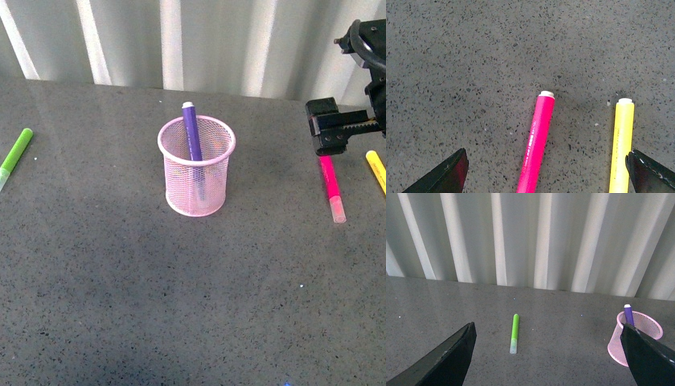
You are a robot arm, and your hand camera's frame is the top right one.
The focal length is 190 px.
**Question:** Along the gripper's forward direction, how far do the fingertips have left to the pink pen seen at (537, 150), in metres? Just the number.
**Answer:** 0.049

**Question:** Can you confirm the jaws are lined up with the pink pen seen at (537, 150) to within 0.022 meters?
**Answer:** no

